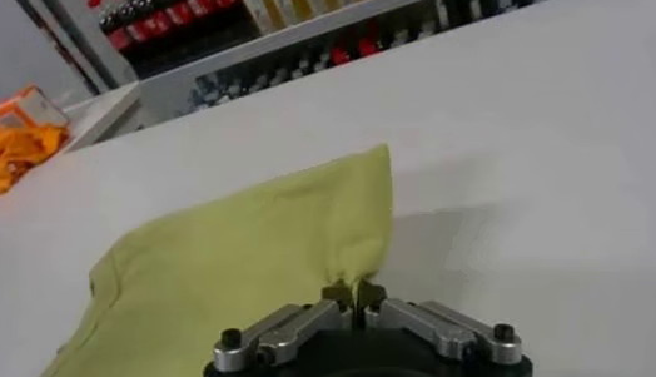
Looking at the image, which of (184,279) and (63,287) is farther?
(63,287)

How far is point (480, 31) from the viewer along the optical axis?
17.38 inches

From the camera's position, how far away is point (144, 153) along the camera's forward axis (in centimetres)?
58.0

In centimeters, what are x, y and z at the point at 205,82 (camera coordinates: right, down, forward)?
(-39.3, -34.2, 136.9)

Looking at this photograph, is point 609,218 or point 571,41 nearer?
point 609,218

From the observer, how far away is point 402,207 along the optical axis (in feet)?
0.97

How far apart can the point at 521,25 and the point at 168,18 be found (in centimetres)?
95.5

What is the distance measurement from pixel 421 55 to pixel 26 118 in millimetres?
820

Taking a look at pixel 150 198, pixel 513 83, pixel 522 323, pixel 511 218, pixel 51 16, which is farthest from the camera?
pixel 51 16

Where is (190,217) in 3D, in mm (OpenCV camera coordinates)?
(-115, 24, 352)

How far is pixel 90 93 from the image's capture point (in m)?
1.17

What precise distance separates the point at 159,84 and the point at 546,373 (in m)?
1.25

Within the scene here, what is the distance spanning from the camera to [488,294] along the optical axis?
21.8cm

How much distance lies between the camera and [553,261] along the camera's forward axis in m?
0.22

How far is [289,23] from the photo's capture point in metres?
1.03

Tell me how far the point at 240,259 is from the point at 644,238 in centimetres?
24.4

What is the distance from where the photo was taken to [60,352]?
313 mm

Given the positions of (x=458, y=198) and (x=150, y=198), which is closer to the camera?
(x=458, y=198)

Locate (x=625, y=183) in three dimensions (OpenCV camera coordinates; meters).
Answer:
(0.173, -0.003, 0.233)

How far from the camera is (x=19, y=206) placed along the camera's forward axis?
63.2 centimetres

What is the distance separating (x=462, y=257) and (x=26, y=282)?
448mm

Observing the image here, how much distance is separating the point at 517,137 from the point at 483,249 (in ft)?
0.35

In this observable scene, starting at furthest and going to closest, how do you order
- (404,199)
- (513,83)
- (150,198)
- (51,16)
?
1. (51,16)
2. (150,198)
3. (513,83)
4. (404,199)
